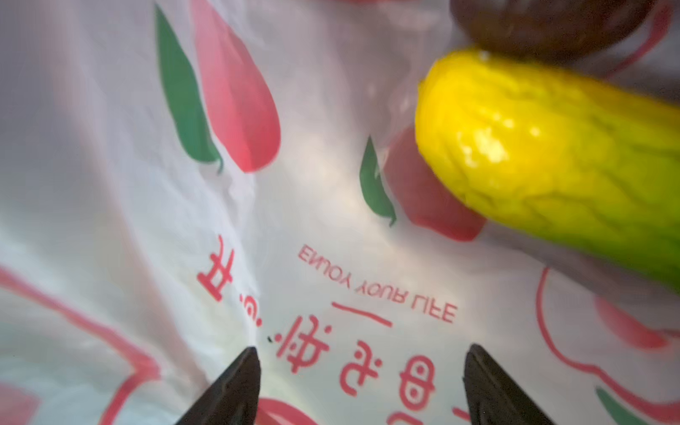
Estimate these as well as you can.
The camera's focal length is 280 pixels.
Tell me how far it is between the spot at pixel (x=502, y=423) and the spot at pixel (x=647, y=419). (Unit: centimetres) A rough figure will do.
11 centimeters
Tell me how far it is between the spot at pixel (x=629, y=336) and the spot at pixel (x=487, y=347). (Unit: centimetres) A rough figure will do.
6 centimeters
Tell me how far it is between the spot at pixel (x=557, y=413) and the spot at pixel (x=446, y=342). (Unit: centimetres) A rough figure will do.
6 centimeters
